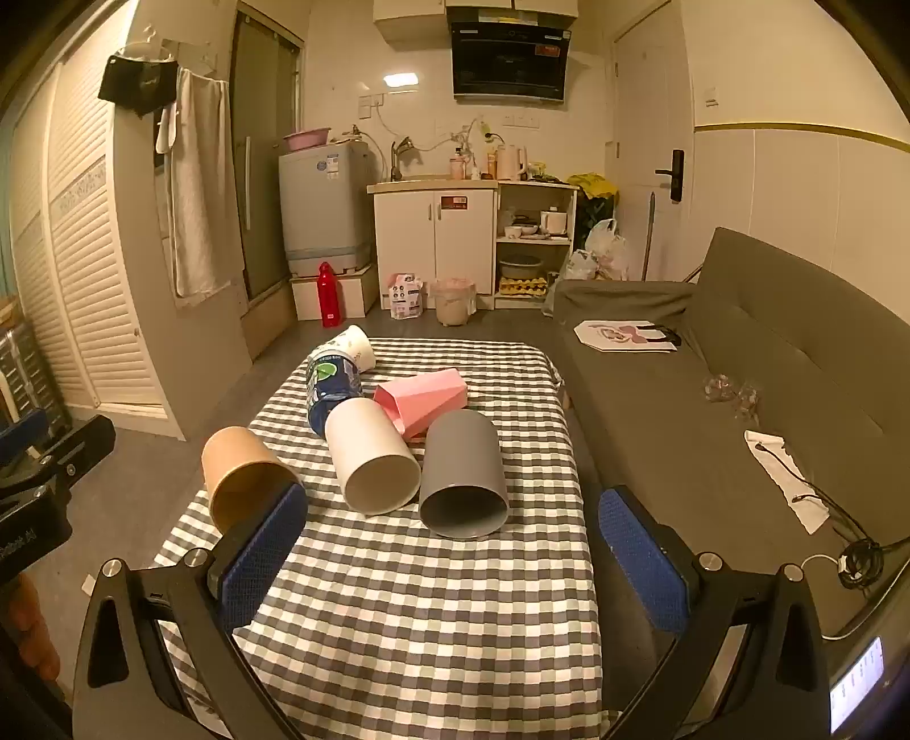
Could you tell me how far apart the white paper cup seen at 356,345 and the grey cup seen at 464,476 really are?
The vector from the white paper cup seen at 356,345 to the grey cup seen at 464,476 has a length of 28.6 cm.

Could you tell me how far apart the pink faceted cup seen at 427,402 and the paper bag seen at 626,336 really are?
The vector from the pink faceted cup seen at 427,402 to the paper bag seen at 626,336 has a length of 92.2 cm.

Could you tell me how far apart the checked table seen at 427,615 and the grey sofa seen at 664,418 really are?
The vector from the checked table seen at 427,615 to the grey sofa seen at 664,418 has a length of 71.8 cm.

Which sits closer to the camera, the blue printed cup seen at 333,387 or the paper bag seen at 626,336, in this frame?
Of the blue printed cup seen at 333,387 and the paper bag seen at 626,336, the shallower in depth is the blue printed cup.

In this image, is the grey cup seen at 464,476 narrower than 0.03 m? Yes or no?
No.

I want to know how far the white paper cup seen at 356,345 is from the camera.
Measured from the camera, the white paper cup seen at 356,345 is 46.6 cm away.

